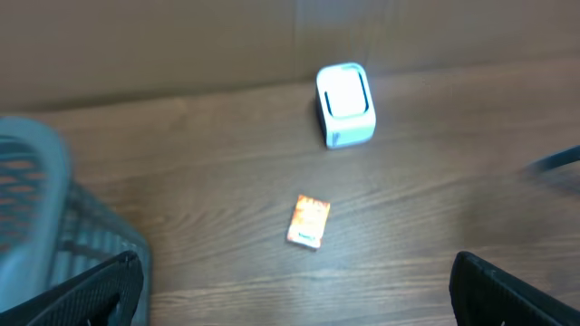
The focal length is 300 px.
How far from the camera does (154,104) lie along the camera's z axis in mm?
606

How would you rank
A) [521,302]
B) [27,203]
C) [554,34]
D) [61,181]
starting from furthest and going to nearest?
[554,34], [27,203], [61,181], [521,302]

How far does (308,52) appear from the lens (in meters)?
0.56

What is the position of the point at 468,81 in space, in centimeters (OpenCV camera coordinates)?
(37.6, -17.3, 61.6)

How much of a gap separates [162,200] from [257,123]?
0.23 meters

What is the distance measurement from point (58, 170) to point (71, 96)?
0.48m

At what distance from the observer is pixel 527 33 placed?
576 mm

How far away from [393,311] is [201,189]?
1.208 feet

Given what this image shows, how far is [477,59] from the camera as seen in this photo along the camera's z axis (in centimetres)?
62.6

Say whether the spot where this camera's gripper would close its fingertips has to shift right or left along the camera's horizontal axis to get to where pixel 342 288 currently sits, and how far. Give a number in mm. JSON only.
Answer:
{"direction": "right", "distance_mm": 80}

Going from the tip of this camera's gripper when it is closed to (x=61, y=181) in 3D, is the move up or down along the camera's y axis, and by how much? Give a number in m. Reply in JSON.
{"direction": "up", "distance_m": 0.020}

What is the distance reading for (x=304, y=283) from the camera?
1.490ft

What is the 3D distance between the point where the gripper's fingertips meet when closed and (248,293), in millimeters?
396

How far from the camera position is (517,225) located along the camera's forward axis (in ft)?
1.59

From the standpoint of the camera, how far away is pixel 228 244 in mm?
481

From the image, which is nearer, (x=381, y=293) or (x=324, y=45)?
(x=381, y=293)

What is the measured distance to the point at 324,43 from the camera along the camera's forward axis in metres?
0.55

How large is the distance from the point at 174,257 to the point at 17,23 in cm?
44.0

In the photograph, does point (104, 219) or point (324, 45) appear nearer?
point (104, 219)

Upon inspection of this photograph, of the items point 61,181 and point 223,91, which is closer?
point 61,181

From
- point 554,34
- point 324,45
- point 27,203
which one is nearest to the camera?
point 27,203

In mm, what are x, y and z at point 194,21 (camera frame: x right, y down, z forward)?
(-158, -234, 479)

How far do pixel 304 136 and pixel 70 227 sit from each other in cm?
39.7

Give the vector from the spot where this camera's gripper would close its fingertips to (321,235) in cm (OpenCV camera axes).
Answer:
(4.8, 7.8, 36.0)

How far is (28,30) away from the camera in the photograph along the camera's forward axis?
1.531ft

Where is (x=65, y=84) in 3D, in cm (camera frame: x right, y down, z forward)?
(-44.3, -15.6, 57.3)

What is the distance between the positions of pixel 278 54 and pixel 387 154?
10.93 inches
